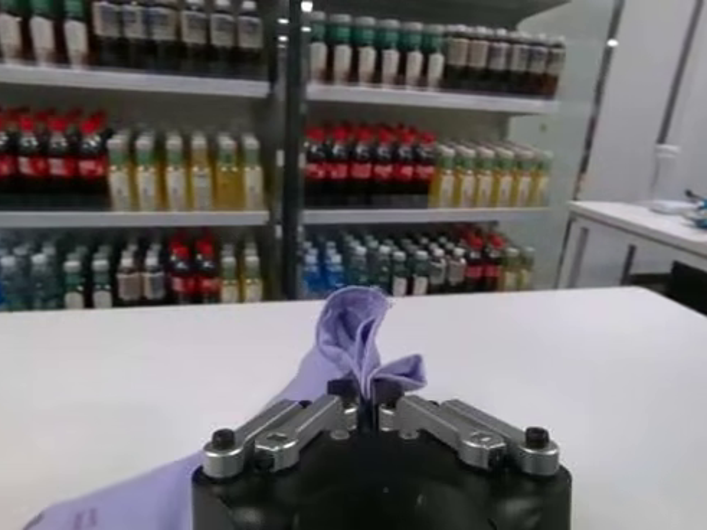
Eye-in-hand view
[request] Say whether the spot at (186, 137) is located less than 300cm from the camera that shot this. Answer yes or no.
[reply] yes
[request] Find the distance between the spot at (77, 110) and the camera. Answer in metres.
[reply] The depth of the spot at (77, 110) is 1.416m.
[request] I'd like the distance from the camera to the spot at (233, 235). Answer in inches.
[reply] The spot at (233, 235) appears at a camera distance of 63.5in.
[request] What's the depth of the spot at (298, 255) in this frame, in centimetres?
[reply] Along the camera's viewing axis, the spot at (298, 255) is 138.4cm out.
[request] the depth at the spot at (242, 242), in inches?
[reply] The distance between the lens and the spot at (242, 242) is 63.1in.
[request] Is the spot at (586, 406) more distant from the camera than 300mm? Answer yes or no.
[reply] yes
